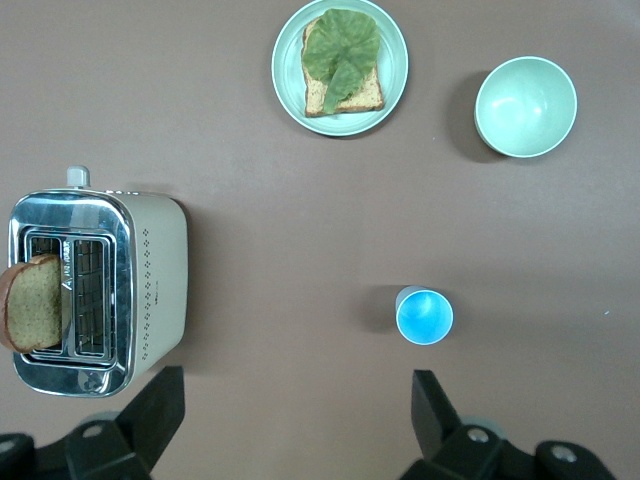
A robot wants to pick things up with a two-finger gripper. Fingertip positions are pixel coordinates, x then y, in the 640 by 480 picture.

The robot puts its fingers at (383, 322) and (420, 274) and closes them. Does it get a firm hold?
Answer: No

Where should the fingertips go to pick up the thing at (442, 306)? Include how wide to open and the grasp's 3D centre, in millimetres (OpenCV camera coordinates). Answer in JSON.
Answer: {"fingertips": [[393, 324], [441, 290]], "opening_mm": 90, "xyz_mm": [143, 96, 590]}

